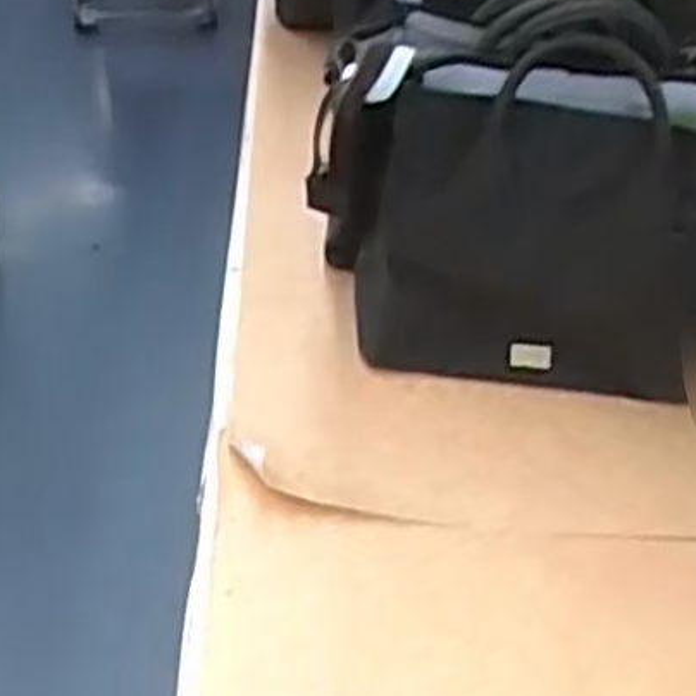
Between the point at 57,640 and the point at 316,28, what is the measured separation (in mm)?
1295

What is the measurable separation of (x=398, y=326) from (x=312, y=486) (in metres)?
0.155

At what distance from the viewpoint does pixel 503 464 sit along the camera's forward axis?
2.456 ft

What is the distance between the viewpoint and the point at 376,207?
2.701 feet

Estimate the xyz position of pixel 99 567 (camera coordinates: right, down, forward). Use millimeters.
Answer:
(-444, 392, 2013)

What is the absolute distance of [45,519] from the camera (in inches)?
78.51

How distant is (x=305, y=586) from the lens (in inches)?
25.69

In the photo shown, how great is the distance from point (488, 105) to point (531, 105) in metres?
0.027

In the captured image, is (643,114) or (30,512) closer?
(643,114)

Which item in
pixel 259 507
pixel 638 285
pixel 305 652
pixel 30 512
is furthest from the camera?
pixel 30 512

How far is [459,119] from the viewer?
746 millimetres

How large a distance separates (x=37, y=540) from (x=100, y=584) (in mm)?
139

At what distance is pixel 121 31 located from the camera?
237.3 centimetres

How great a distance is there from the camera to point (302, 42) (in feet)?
3.846

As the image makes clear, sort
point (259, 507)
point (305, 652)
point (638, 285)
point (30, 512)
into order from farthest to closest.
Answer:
point (30, 512), point (638, 285), point (259, 507), point (305, 652)

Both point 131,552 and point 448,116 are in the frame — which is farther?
point 131,552

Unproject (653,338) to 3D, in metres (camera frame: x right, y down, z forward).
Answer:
(0.203, -0.006, 0.774)

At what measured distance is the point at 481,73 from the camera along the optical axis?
72.2 cm

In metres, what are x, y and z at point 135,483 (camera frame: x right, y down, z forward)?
(-0.374, 0.238, 1.991)

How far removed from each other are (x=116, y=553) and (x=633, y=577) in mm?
1463

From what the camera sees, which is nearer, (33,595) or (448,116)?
(448,116)

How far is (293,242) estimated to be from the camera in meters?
0.892

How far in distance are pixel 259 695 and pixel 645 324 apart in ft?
1.175
